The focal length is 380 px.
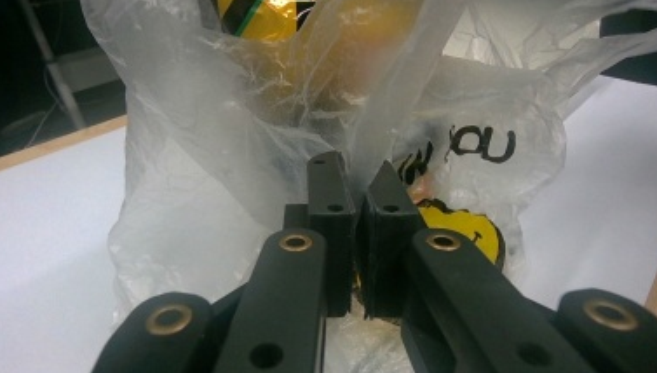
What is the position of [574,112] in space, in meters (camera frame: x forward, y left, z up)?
(0.502, -0.322, 0.097)

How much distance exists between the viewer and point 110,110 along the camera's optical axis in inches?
69.69

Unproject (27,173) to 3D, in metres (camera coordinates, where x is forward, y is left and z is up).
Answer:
(0.380, 0.310, 0.014)

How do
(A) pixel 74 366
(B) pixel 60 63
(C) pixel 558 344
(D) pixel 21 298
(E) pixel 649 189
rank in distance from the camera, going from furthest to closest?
(B) pixel 60 63 → (E) pixel 649 189 → (D) pixel 21 298 → (A) pixel 74 366 → (C) pixel 558 344

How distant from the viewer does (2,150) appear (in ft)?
5.040

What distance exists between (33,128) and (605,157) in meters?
2.042

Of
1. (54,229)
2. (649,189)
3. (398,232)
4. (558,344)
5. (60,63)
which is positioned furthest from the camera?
(60,63)

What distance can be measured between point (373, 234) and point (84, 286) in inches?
10.62

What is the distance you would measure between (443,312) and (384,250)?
2.4 cm

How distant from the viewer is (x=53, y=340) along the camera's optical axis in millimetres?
234

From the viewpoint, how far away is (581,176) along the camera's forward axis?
387 millimetres

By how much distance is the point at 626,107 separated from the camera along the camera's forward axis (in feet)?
1.703

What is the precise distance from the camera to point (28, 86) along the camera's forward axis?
1553 millimetres

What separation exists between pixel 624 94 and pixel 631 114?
70mm

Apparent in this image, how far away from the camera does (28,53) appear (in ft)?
4.679

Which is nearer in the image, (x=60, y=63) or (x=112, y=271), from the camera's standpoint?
(x=112, y=271)

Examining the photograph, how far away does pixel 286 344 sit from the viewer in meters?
0.052

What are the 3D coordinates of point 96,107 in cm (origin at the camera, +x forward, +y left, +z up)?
(169.6, 105.4, 36.0)

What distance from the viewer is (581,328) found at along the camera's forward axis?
0.057 metres

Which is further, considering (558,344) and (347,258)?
(347,258)

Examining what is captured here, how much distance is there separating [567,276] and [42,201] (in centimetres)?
45.3

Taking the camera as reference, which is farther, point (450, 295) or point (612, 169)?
point (612, 169)

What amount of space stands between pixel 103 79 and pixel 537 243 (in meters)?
1.821
